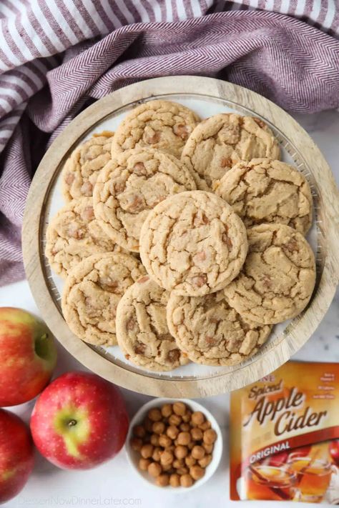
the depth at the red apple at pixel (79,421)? 61.7cm
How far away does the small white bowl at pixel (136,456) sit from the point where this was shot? 64.4cm
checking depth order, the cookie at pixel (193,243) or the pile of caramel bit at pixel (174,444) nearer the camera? the cookie
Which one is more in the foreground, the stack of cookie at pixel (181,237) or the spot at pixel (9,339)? the stack of cookie at pixel (181,237)
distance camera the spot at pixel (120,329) 55.2cm
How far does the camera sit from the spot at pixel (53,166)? 57.9cm
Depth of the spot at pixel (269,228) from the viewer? 53.5cm
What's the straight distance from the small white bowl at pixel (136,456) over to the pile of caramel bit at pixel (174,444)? 3.2cm
